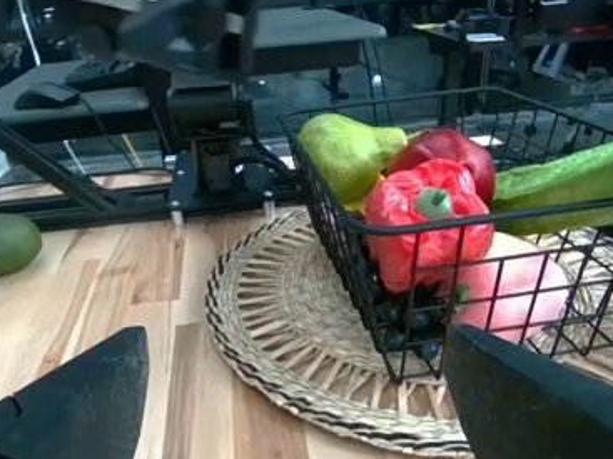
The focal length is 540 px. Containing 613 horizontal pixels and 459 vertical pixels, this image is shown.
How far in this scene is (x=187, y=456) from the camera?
0.313 m

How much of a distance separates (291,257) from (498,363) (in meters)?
0.431

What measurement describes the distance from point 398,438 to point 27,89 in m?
0.914

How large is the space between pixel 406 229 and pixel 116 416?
0.222 meters

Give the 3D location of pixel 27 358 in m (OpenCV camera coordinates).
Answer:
(-0.219, 0.101, 0.399)

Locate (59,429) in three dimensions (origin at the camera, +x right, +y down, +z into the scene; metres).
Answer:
(-0.030, 0.025, 0.063)

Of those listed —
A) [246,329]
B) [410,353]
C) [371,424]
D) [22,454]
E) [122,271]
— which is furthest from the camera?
[122,271]

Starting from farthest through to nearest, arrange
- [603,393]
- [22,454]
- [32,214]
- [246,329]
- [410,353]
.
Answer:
[32,214] → [246,329] → [410,353] → [603,393] → [22,454]

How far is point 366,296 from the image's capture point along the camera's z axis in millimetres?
384

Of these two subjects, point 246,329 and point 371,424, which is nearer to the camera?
point 371,424

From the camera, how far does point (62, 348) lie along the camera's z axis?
1.341 ft

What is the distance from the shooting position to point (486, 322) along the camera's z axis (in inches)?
13.53

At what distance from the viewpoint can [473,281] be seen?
333 mm

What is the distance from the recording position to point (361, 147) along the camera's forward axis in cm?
45.2

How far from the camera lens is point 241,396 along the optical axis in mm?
358

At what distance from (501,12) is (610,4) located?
36.7 centimetres

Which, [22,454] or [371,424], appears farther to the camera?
[371,424]

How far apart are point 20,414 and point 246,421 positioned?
0.292 m

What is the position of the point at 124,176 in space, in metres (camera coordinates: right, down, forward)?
(-0.259, -0.076, 0.750)

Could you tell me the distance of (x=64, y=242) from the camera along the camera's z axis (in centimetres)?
57.6

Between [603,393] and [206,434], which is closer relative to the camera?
[603,393]

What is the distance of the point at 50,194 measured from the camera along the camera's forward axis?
677mm
